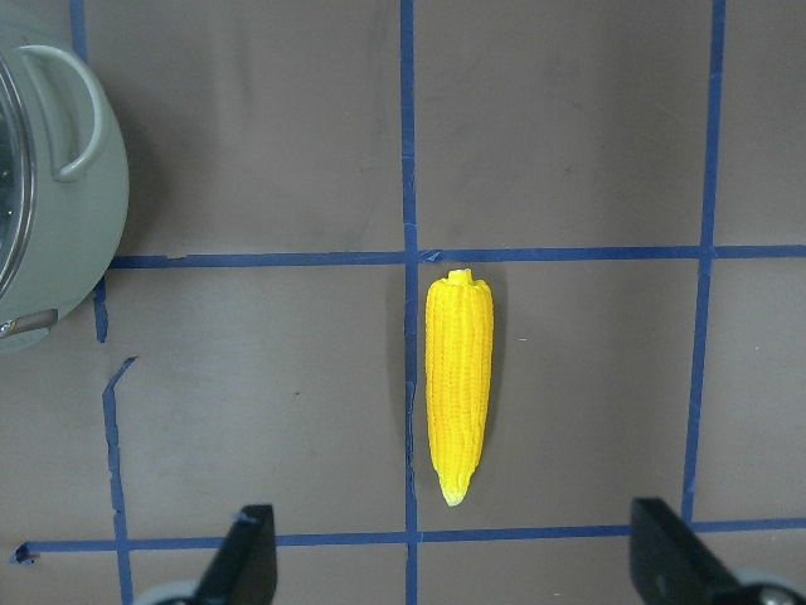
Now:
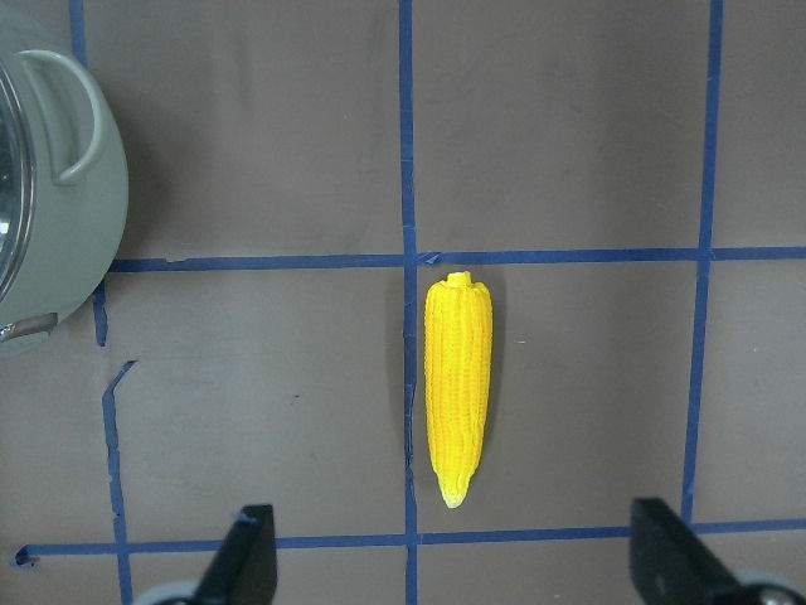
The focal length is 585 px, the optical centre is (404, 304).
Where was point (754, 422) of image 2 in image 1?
[756, 421]
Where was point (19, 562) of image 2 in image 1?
[19, 559]
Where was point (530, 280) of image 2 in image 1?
[531, 278]
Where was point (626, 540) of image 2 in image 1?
[626, 538]
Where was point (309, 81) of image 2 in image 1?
[310, 77]
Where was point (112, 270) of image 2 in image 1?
[113, 266]
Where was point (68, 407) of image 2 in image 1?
[68, 404]
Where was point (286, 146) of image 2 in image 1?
[287, 143]
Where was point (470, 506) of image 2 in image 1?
[470, 503]
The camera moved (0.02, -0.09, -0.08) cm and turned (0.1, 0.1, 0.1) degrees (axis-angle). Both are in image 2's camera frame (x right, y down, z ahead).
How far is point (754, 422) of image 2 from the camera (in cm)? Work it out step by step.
Match in image 1: (756, 421)
Lens distortion: small
With the camera's turn undone = (756, 421) rotated by (-0.1, -0.1, -0.1) degrees = (755, 421)
Parallax in x = 755 − 754 = 1 px, too small to triangulate
Estimated depth ≈ 49.4 cm
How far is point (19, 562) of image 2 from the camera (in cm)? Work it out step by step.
Match in image 1: (19, 559)
Lens distortion: small
With the camera's turn undone = (19, 559) rotated by (-0.1, -0.1, -0.1) degrees = (18, 561)
Parallax in x = 18 − 19 = -1 px, too small to triangulate
Estimated depth ≈ 49.1 cm
